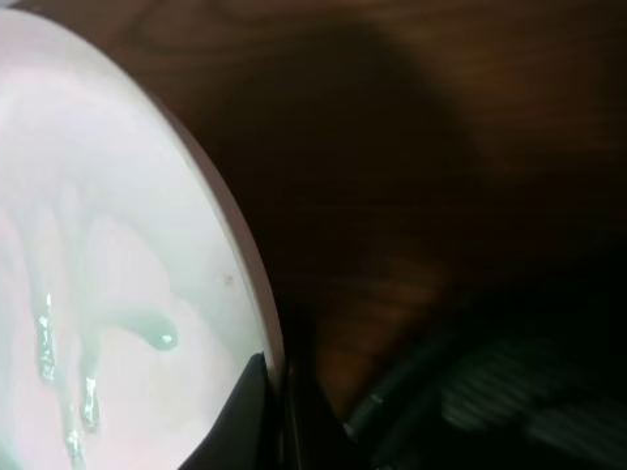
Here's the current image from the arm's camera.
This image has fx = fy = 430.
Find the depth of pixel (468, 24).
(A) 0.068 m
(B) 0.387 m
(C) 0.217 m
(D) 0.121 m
C
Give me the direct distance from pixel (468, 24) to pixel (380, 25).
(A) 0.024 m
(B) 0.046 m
B
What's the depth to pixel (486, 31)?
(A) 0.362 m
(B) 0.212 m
B
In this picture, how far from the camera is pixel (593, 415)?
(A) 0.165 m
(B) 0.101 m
A
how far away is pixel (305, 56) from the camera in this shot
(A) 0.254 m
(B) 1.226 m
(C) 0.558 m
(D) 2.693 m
A
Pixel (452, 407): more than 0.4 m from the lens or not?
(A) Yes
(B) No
B
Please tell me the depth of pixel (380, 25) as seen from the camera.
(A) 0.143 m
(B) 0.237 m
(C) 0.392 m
B
